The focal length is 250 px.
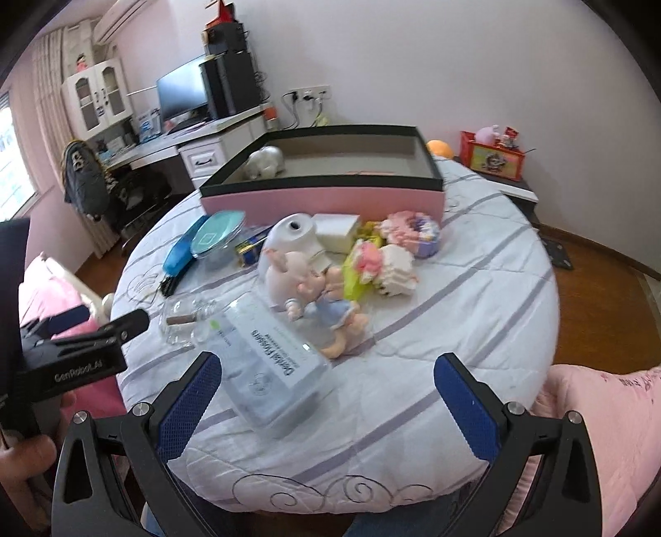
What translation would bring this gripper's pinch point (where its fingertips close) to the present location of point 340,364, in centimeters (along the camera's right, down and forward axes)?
(0.8, 1.8, 3.5)

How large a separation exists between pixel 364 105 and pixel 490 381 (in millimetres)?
1452

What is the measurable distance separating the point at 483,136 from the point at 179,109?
6.039ft

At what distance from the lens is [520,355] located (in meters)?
0.14

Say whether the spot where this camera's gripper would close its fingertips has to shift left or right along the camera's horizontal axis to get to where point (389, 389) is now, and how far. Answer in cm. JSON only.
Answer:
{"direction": "right", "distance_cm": 3.9}

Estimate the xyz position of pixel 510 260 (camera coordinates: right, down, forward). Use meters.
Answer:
(0.184, -0.023, 0.206)

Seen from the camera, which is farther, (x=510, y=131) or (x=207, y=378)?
(x=510, y=131)

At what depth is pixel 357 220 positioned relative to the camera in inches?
9.48

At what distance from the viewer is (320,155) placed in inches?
16.80

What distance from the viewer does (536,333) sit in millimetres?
151

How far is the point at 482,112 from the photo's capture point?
0.94 meters

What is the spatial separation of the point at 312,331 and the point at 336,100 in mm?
1444

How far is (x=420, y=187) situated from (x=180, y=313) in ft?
0.84

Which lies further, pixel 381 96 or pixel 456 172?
pixel 381 96

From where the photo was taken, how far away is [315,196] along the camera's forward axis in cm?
25.2

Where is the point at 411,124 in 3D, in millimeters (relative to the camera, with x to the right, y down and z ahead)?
(467, -869, 1143)

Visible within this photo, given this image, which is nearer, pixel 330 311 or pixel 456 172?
pixel 330 311

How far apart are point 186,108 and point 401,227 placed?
1.78 metres

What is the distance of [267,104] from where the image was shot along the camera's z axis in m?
1.20

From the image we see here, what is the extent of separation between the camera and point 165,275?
0.824 ft

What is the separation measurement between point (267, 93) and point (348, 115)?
0.53 m

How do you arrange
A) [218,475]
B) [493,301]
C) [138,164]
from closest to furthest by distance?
[218,475], [493,301], [138,164]

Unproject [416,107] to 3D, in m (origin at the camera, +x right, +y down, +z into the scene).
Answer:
(0.482, -0.940, 1.060)

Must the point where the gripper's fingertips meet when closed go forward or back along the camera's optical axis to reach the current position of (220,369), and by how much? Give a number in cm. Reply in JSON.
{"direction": "back", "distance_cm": 2.3}

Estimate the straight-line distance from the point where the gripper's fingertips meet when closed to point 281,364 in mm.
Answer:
29

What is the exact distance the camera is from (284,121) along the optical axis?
1.31 m

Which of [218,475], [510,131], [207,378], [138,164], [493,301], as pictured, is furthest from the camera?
[138,164]
